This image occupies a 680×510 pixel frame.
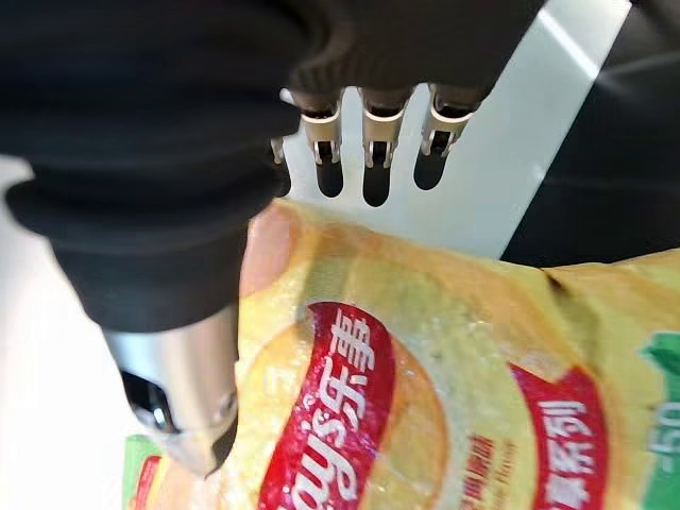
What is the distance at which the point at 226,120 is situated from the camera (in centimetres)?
4.8

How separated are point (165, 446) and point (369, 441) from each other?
0.214 feet

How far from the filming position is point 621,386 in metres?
0.110

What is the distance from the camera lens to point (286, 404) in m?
0.122

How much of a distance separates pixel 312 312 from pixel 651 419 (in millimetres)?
117

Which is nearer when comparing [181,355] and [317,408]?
[181,355]

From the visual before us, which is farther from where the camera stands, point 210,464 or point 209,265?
point 210,464

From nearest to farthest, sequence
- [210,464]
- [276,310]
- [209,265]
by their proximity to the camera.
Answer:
[209,265]
[210,464]
[276,310]

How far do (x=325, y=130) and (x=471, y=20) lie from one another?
0.084 metres

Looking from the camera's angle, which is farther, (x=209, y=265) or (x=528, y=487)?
(x=528, y=487)

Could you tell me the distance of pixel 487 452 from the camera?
0.352ft

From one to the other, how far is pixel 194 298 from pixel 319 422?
0.254 feet

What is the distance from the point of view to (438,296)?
13.1 centimetres

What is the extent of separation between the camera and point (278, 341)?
13.3 cm

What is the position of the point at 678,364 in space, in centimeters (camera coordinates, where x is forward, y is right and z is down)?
(10.8, 11.6, 3.1)

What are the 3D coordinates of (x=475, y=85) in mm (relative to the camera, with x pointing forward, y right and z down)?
(86, 39, -47)

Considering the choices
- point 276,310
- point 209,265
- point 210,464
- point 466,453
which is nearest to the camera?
point 209,265

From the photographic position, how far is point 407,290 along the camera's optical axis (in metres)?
0.134

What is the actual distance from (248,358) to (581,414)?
0.117 metres

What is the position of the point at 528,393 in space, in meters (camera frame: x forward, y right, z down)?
(0.114, 0.069, 0.041)

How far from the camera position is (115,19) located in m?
0.038

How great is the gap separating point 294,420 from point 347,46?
0.111 meters

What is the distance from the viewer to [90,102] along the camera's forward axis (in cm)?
4.1
